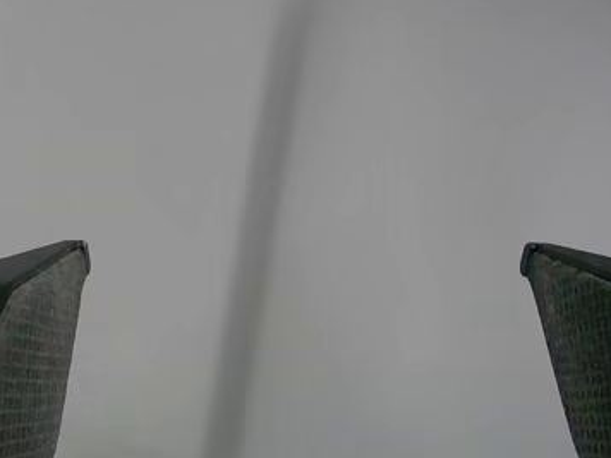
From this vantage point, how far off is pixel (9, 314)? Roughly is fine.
It's about 7 centimetres away.

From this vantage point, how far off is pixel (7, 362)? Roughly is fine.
Roughly 7 centimetres from the viewpoint.

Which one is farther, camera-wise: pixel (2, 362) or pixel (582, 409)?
My answer is pixel (582, 409).

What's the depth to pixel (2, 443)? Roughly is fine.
The camera is 7 centimetres from pixel (2, 443).

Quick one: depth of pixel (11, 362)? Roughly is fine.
7 centimetres from the camera.

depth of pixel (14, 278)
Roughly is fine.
It's roughly 8 centimetres from the lens.

